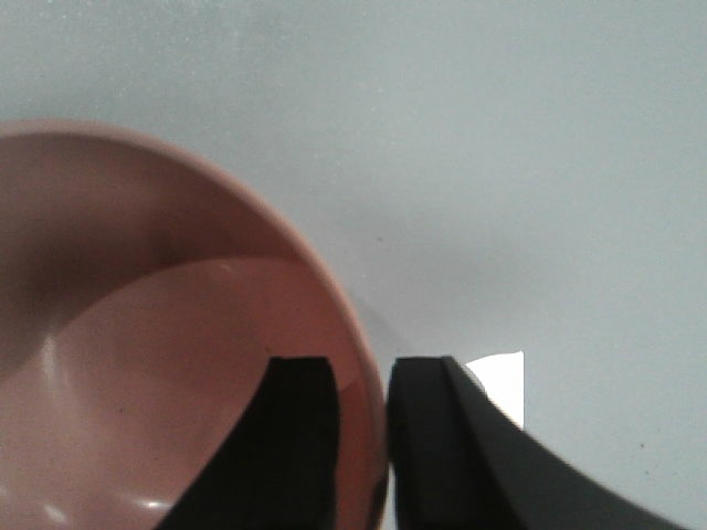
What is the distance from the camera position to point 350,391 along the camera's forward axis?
0.15 metres

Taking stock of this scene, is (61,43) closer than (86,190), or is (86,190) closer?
(86,190)

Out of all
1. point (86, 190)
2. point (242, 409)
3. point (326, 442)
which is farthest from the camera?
point (242, 409)

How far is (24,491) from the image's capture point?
0.16 m

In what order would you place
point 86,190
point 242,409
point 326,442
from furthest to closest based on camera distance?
point 242,409, point 86,190, point 326,442

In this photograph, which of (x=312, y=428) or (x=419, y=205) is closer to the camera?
(x=312, y=428)

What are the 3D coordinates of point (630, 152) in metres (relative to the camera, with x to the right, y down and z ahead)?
(0.088, -0.031, 0.173)

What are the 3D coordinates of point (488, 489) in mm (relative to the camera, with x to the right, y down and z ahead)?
(18, 31, 72)

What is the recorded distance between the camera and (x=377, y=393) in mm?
152

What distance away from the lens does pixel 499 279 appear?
0.17 m

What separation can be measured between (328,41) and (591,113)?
0.281 ft

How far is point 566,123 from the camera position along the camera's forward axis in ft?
0.57

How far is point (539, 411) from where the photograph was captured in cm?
17.8

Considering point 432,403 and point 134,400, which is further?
point 134,400

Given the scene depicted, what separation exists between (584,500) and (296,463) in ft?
0.12

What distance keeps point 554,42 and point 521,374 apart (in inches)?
4.16

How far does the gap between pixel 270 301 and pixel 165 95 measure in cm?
7.4

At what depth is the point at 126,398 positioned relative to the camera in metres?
0.17

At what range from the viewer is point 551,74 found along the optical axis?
17.2 centimetres

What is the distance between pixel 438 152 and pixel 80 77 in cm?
11.6

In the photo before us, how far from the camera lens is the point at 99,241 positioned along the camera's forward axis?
0.493 feet

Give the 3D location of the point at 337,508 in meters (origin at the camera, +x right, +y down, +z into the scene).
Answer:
(-0.002, 0.035, 0.075)

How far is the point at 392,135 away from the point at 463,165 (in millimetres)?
24
